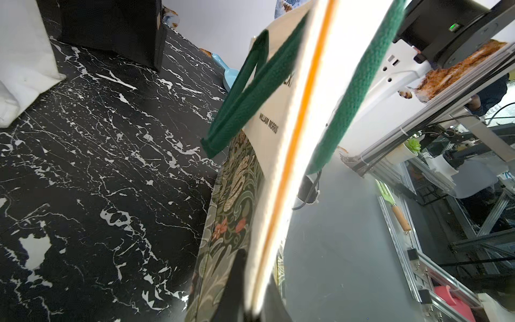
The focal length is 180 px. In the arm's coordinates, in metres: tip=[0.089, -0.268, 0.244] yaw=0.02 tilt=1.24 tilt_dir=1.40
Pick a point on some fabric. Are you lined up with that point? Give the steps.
Fabric: at (240, 180)
Going straight down, the gripper lands at: (174, 300)
Gap right in the image ≈ 0.013 m
Gap up in the image ≈ 0.081 m
Image right, in the arm's axes = (cos(yaw), sin(yaw)) = (cos(0.02), sin(0.02)) = (1.000, 0.020)
Image up, in the arm's axes = (-sin(yaw), cos(yaw)) = (-0.020, 1.000)
Move = gap right × image right + gap up × image up = 0.013 × (1.000, 0.020) + 0.081 × (-0.020, 1.000) = (0.011, 0.081) m
Goal = tip + move = (0.089, -0.268) + (0.011, 0.081) = (0.100, -0.187) m
Distance to move = √(0.011² + 0.081²) = 0.082 m
Lined up (within 0.02 m)? 0.082 ≥ 0.02, so no
